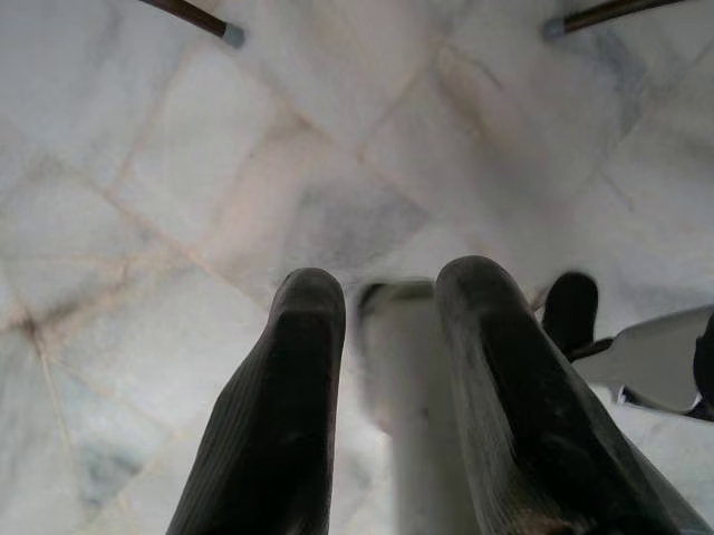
How far is the marble floor located at [169, 167] from me, looking through this camera?
0.649 metres
Which has the lower depth value, the spot at [630, 395] or the spot at [177, 41]?
The spot at [630, 395]
is the spot at [683, 127] closer than 0.28 metres to the camera
(yes/no)
No
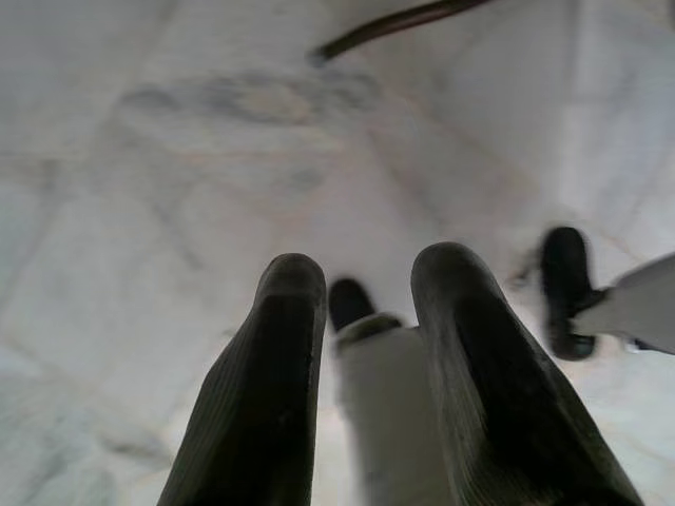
How far is the pale tiled floor located at [159, 190] from me, looking through this camera?
0.642 metres
Which has the lower depth value, the spot at [4, 100] or the spot at [160, 329]?
The spot at [160, 329]
is the spot at [271, 208] closer than 1.5 metres to the camera
(yes/no)
Yes
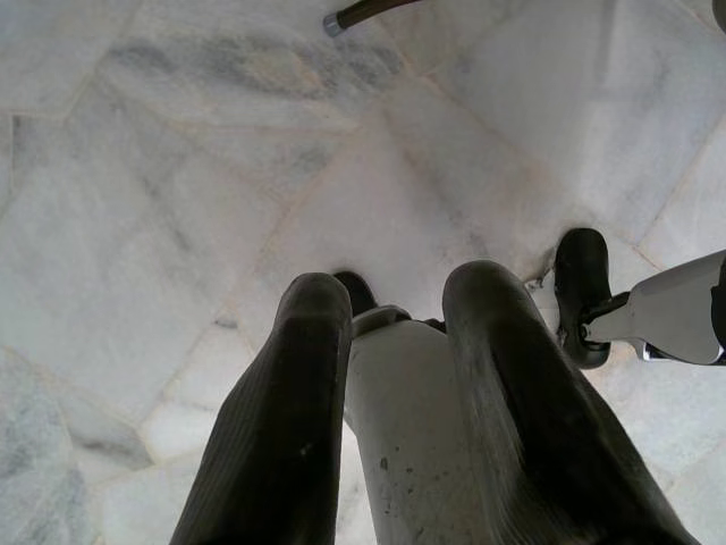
How far is the pale marble floor located at [170, 170] from me, looking through this camera?
0.617 metres
Which has the lower depth value, the spot at [152, 172] or the spot at [692, 346]?
The spot at [692, 346]
is the spot at [233, 358] closer than 0.3 metres to the camera
(yes/no)
No
